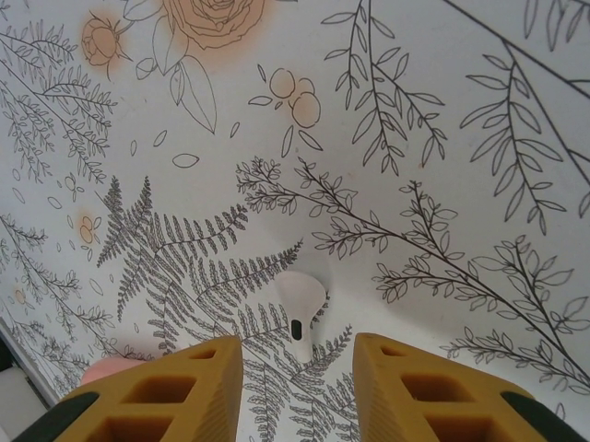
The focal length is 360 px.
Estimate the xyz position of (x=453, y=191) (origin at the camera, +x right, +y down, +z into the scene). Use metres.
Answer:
(0.039, -0.007, 0.089)

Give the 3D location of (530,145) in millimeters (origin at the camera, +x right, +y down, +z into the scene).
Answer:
(52, -17, 79)

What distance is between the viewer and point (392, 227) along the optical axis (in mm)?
99

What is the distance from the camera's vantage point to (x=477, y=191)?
0.087m

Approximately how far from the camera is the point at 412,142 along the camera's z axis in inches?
3.58

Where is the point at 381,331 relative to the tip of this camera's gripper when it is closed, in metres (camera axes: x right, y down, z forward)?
(0.025, -0.001, 0.015)

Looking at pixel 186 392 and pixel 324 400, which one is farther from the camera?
pixel 324 400

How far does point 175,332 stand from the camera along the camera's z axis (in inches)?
6.12

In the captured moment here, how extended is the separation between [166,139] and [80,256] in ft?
0.288

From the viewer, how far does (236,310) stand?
0.442 feet

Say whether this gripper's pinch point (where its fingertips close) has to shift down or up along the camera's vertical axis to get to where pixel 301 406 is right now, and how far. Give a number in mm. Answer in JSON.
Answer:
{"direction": "down", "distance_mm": 34}

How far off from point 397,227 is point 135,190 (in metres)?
0.104

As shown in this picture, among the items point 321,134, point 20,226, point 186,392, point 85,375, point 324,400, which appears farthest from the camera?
point 20,226

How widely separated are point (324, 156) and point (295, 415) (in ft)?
0.317

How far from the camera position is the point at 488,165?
0.277ft

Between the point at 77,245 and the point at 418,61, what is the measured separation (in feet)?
0.553

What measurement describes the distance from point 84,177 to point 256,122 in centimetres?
9.4

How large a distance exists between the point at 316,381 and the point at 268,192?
67 millimetres

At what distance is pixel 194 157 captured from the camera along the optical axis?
0.412 feet

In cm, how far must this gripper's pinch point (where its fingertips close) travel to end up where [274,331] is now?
3.6

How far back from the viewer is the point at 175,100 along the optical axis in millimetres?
123

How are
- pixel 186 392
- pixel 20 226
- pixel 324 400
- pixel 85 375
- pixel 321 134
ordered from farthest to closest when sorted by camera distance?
pixel 20 226
pixel 85 375
pixel 324 400
pixel 321 134
pixel 186 392

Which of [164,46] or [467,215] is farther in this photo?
[164,46]

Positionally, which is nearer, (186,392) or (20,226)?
(186,392)

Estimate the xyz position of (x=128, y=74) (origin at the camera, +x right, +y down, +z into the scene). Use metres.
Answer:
(-0.061, -0.053, 0.131)

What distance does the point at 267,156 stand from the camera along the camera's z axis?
0.112 meters

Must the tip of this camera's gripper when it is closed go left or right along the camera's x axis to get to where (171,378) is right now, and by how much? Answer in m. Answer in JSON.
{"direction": "left", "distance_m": 0.025}
